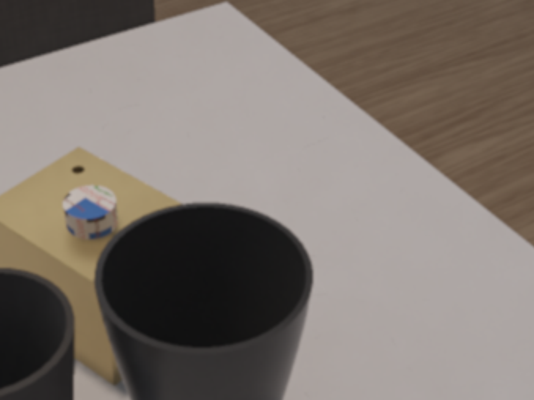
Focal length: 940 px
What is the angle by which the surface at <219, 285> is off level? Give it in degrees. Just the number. 82
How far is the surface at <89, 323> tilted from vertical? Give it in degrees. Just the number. 0
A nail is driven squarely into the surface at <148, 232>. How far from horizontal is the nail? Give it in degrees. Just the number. 4
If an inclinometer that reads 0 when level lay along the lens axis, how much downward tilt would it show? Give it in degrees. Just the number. 39
